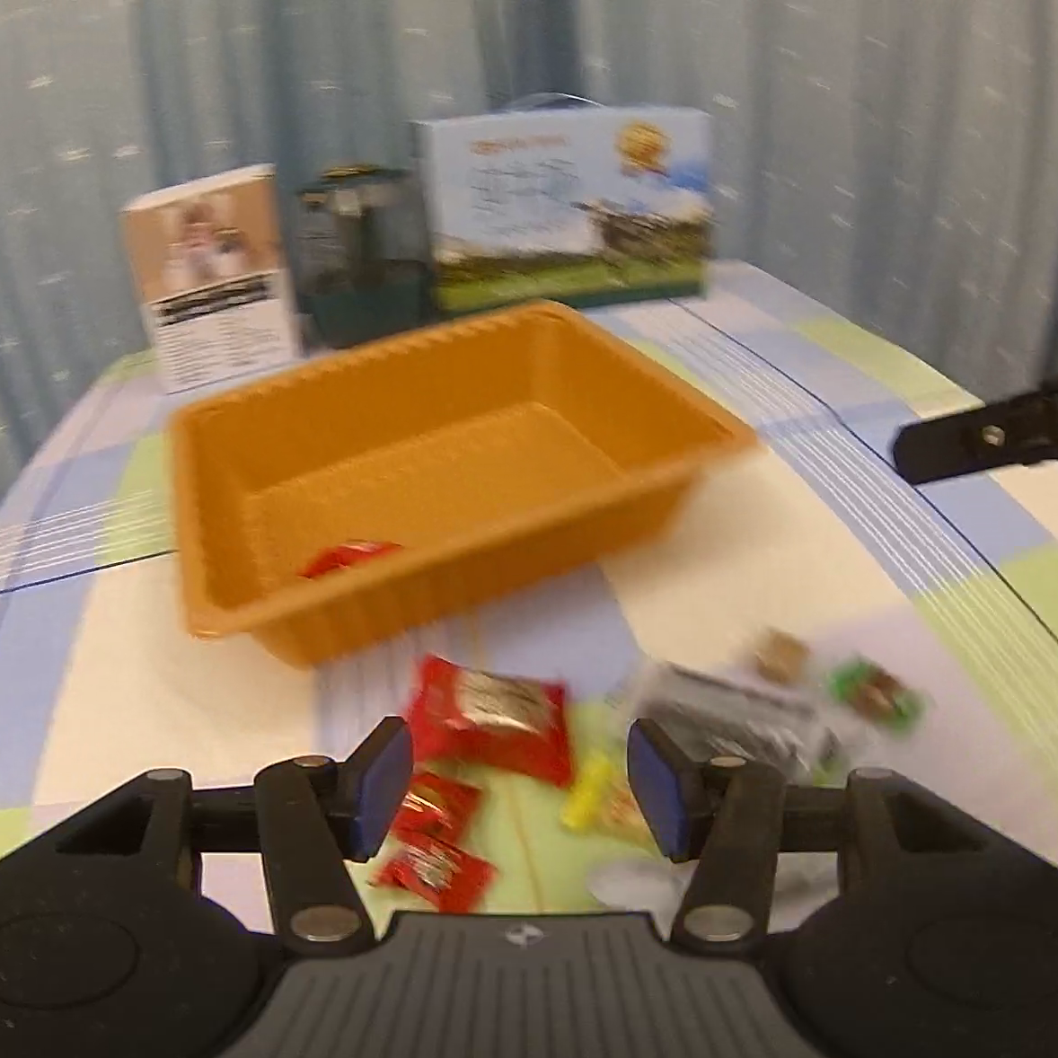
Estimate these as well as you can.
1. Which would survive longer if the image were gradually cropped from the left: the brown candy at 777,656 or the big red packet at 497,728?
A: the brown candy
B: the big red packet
A
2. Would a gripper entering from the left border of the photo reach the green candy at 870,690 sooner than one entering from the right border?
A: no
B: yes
A
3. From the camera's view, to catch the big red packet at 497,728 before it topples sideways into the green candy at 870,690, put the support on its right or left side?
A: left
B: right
B
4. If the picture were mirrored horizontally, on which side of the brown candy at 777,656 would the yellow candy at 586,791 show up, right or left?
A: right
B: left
A
